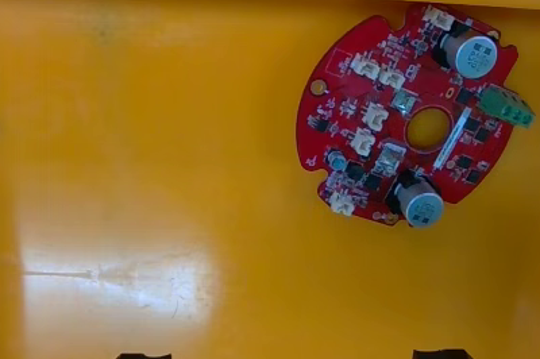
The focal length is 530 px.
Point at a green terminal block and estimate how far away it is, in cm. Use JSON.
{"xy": [497, 101], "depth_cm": 20.1}
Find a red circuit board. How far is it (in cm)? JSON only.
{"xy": [335, 104], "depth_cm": 19.9}
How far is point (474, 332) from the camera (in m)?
0.257
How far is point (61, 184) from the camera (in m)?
0.224
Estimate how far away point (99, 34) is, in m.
0.203
